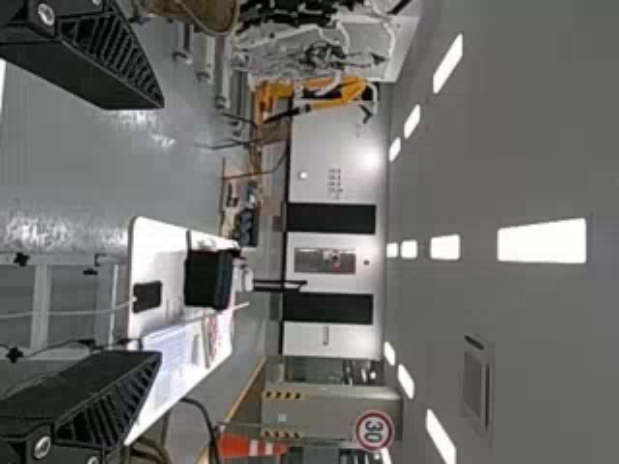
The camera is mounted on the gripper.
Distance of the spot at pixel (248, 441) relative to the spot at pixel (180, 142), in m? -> roughly 3.387 meters
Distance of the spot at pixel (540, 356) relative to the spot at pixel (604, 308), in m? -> roughly 0.781 meters
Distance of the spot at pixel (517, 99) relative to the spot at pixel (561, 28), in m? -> roughly 0.674 meters
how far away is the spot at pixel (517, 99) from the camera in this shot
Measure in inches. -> roughly 131.1 inches
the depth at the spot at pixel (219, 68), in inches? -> roughly 166.9 inches
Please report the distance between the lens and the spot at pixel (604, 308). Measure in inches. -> roughly 87.5 inches
